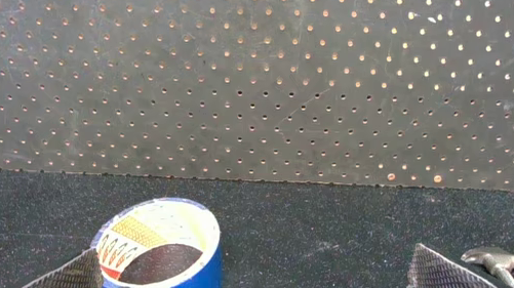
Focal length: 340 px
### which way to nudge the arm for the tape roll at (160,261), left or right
Left for the tape roll at (160,261).

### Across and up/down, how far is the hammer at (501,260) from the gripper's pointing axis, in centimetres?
The gripper should go 19.4 cm right and 13.2 cm down.

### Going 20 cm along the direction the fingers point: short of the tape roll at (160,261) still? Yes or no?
No.

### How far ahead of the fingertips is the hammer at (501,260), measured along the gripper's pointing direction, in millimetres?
122 mm forward.

